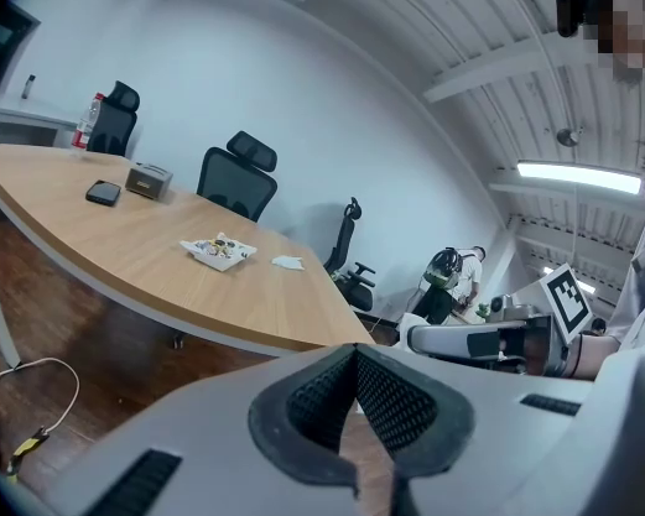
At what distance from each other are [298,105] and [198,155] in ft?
3.24

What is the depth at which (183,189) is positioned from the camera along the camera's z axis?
793 millimetres

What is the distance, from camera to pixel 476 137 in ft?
5.64

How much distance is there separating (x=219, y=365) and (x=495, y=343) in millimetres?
1230

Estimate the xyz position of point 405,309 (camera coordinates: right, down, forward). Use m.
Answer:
(1.252, 0.810, 2.622)

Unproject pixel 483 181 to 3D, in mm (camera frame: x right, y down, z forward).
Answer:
(2389, -1178, 2071)

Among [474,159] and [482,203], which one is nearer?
[474,159]

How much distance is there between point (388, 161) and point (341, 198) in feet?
2.22

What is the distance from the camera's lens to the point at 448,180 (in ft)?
6.69

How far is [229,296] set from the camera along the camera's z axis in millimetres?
317

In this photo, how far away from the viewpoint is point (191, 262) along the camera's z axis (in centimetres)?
34.1

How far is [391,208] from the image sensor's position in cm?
200.7

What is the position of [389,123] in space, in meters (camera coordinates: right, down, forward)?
(0.671, -1.451, 1.642)

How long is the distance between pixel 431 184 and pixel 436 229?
24.74 inches

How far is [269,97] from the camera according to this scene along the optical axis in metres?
1.35

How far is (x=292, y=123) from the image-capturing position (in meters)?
1.48

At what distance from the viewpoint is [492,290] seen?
2811mm

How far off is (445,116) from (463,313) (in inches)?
97.00

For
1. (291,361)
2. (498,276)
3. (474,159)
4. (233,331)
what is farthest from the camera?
(498,276)

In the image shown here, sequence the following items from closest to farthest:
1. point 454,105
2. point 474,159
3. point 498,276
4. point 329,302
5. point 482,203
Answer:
point 329,302, point 454,105, point 474,159, point 482,203, point 498,276

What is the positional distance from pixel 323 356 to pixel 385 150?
215.3cm

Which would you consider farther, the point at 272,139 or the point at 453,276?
the point at 453,276

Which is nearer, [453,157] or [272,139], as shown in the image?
[272,139]
